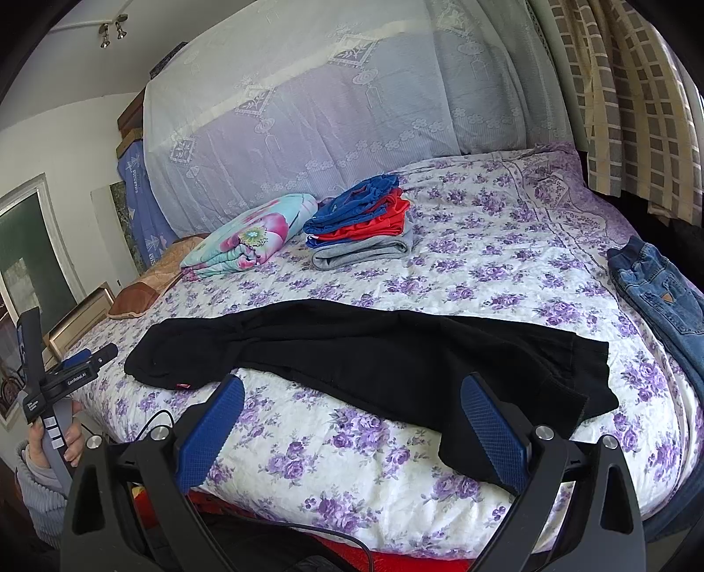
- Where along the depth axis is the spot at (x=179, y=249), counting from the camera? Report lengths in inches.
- Maybe 41 in.
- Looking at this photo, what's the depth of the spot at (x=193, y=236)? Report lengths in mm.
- About 1149 mm from the camera.
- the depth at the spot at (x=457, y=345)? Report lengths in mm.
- It's roughly 278 mm from the lens.
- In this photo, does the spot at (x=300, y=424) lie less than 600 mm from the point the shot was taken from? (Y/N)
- Y.
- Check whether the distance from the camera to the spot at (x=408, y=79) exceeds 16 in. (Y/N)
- Y.
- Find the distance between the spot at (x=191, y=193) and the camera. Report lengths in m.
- It's roughly 1.10 m from the lens.
